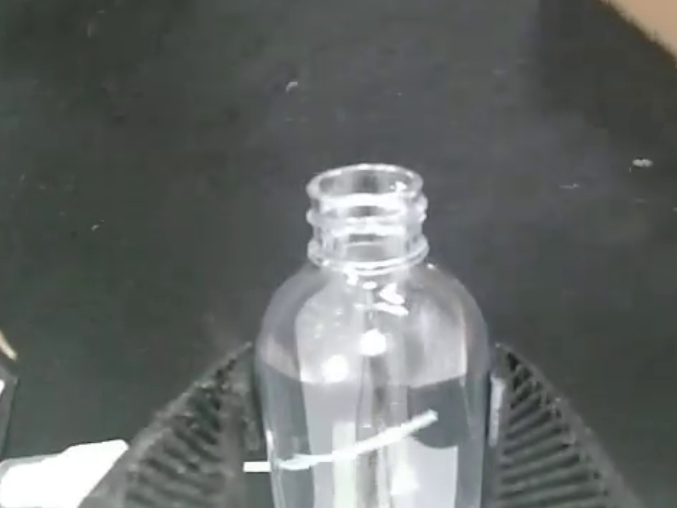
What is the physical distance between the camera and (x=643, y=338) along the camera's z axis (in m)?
0.209

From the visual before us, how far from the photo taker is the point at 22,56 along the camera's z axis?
0.209 m

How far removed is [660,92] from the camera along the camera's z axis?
0.649ft

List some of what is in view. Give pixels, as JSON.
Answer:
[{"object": "uncapped bottle", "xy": [371, 419]}]

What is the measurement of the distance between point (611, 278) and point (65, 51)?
0.608 feet

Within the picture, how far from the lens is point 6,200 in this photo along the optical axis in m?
0.216

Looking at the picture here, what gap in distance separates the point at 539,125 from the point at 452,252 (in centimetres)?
4.8

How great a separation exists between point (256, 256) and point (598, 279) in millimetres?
111

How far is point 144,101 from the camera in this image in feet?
0.684

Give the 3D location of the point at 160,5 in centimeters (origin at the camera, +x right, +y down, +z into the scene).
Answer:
(-5.4, -7.5, 20.4)

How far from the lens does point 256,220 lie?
213 mm

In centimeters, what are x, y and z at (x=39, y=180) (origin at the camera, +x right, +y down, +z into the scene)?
(-9.5, -2.3, 21.5)

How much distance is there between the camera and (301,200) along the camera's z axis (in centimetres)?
21.1

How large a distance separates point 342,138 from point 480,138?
43 millimetres

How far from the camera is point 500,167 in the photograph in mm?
204
